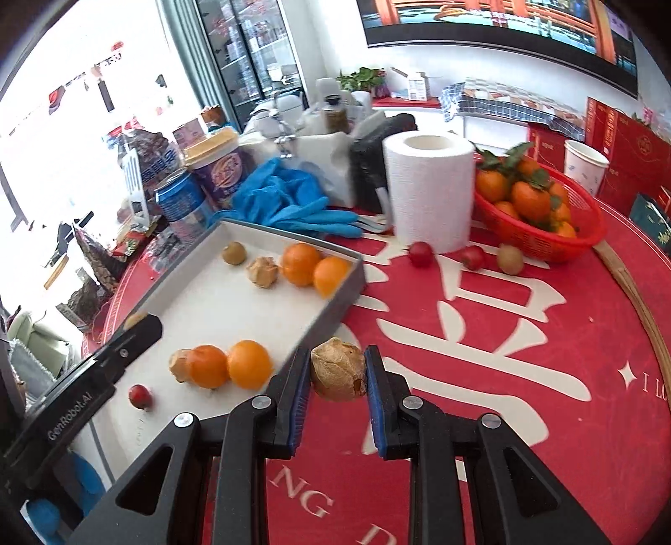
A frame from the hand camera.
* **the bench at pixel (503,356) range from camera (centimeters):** 15
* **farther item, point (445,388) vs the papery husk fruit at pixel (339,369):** point (445,388)
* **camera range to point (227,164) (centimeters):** 28
